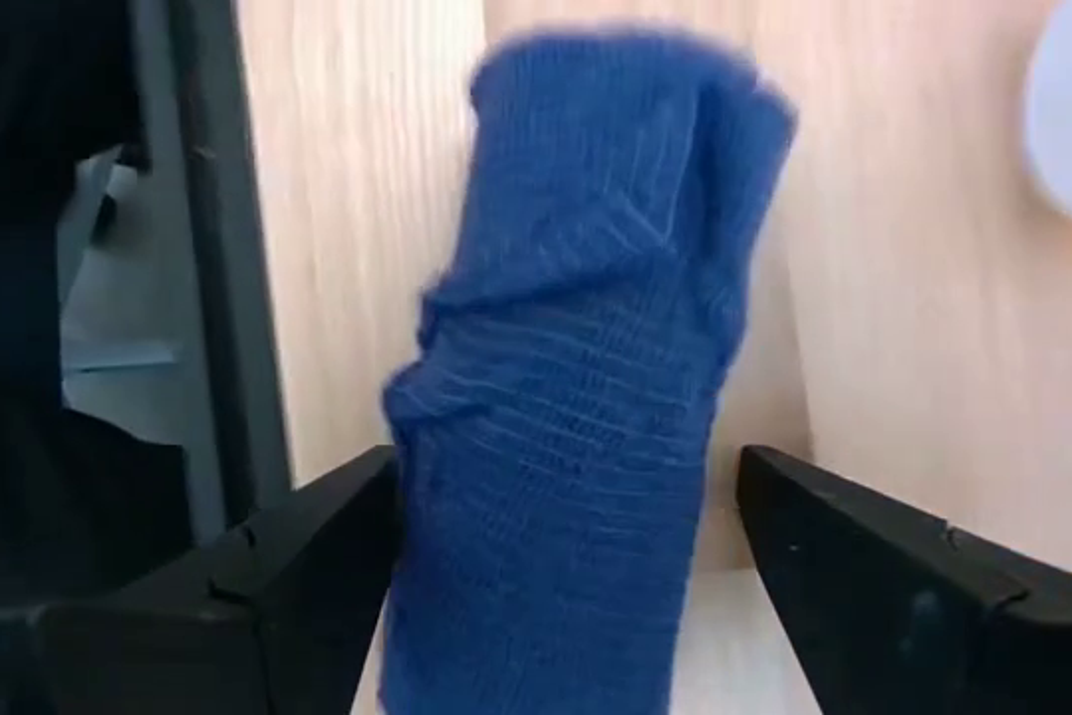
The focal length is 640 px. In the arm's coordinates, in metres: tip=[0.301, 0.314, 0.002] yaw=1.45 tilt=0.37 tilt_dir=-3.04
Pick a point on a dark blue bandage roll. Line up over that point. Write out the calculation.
Dark blue bandage roll: at (582, 376)
Where the gripper would land: (567, 471)
Offset right in the image ≈ 0.002 m
Offset up in the image ≈ 0.016 m
Image right, in the arm's axes = (cos(yaw), sin(yaw)) = (cos(1.45), sin(1.45)) = (0.121, 0.993)
Image up, in the arm's axes = (-sin(yaw), cos(yaw)) = (-0.993, 0.121)
Move = offset right · image right + offset up · image up = 0.002 · (0.121, 0.993) + 0.016 · (-0.993, 0.121) = (-0.016, 0.004) m
Target = tip + move = (0.301, 0.314) + (-0.016, 0.004) = (0.285, 0.318) m
Length of the move = √((-0.016)² + 0.004²) = 0.016 m
Already lined up (within 0.02 m)? 0.016 < 0.02, so yes
